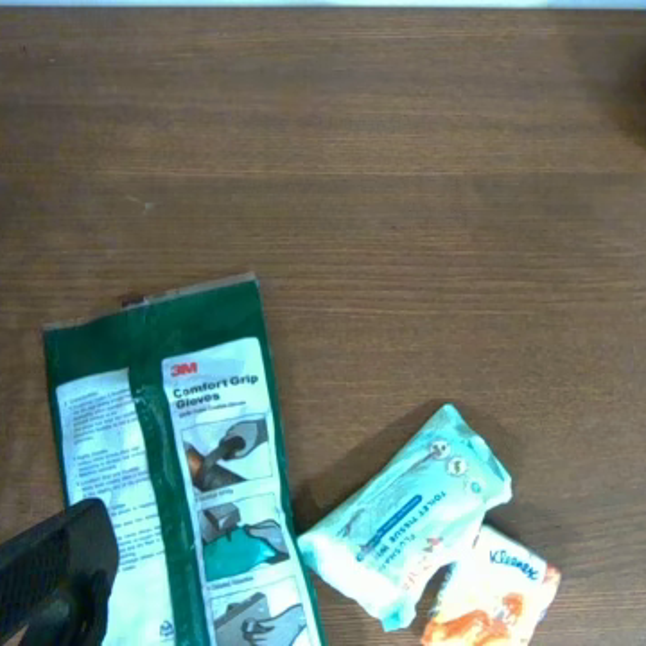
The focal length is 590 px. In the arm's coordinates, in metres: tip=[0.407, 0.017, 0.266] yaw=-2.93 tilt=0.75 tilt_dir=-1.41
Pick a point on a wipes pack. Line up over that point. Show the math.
Wipes pack: pixel (401, 528)
Going straight down, the gripper lands at: (383, 506)
Offset right in the picture ≈ 0.009 m
Offset up in the picture ≈ -0.011 m
Picture right, in the arm's axes = (cos(yaw), sin(yaw)) = (cos(-2.93), sin(-2.93)) = (-0.978, -0.210)
Picture up, in the arm's axes = (-sin(yaw), cos(yaw)) = (0.210, -0.978)
Move = offset right × picture right + offset up × picture up = 0.009 × (-0.978, -0.210) + (-0.011) × (0.210, -0.978) = (-0.011, 0.009) m
Goal = tip + move = (0.407, 0.017) + (-0.011, 0.009) = (0.396, 0.026) m
Distance to move = √((-0.011)² + 0.009²) = 0.014 m
Lined up before moving (within 0.02 m)? 0.014 < 0.02, so yes
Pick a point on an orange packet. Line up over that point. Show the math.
Orange packet: pixel (501, 584)
Going straight down, the gripper lands at: (383, 506)
Offset right in the picture ≈ 0.067 m
Offset up in the picture ≈ -0.042 m
Picture right, in the arm's axes = (cos(yaw), sin(yaw)) = (cos(-2.93), sin(-2.93)) = (-0.978, -0.210)
Picture up, in the arm's axes = (-sin(yaw), cos(yaw)) = (0.210, -0.978)
Move = offset right × picture right + offset up × picture up = 0.067 × (-0.978, -0.210) + (-0.042) × (0.210, -0.978) = (-0.074, 0.027) m
Goal = tip + move = (0.407, 0.017) + (-0.074, 0.027) = (0.333, 0.044) m
Distance to move = √((-0.074)² + 0.027²) = 0.079 m
Lined up before moving (within 0.02 m)? 0.079 ≥ 0.02, so no
